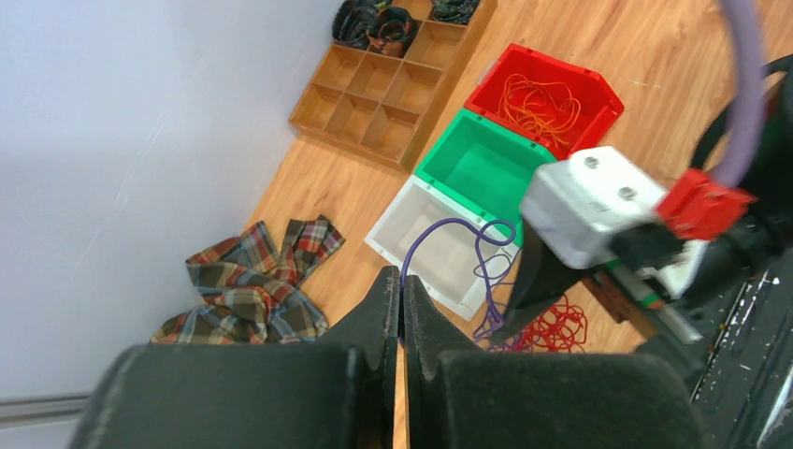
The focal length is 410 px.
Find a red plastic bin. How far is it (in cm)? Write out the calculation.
Position in the image: (524, 61)
Edges: (492, 68), (605, 131)
Size in pixels = sqrt((605 - 492)**2 + (131 - 68)**2) = 129 px
True size ~ 18.2 cm
Depth = focal length * true size / size in pixels = 410 * 18.2 / 129 = 57.8 cm
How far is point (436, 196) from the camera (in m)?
0.562
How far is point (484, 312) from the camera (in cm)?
57.0
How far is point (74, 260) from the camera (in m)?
0.567
